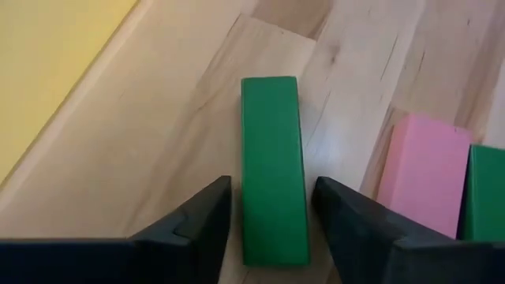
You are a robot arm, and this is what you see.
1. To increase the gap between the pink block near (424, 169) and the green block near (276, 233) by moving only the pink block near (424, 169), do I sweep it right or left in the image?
Right
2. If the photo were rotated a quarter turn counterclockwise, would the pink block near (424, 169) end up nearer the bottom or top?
Top
